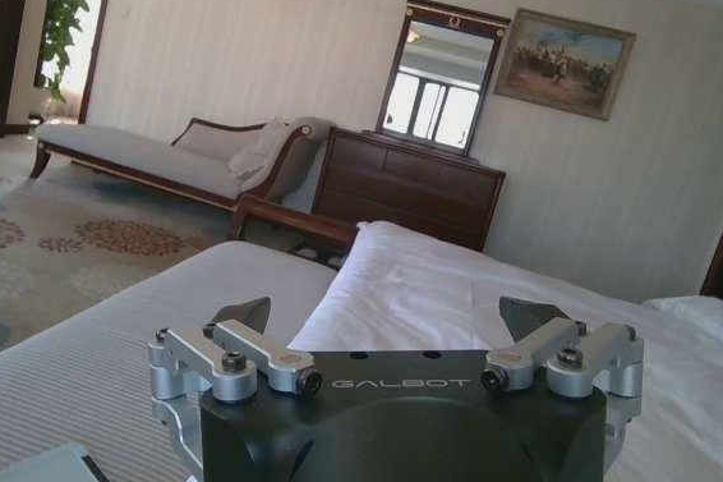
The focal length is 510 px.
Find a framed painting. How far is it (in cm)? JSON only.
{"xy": [567, 64], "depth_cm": 348.7}
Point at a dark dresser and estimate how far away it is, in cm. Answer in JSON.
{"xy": [408, 187], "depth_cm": 327.2}
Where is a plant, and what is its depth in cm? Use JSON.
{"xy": [56, 24], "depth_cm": 471.8}
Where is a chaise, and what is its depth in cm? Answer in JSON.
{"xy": [166, 152], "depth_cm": 351.4}
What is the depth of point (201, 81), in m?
3.919
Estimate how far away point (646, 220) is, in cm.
350.7
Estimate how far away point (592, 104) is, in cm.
349.0
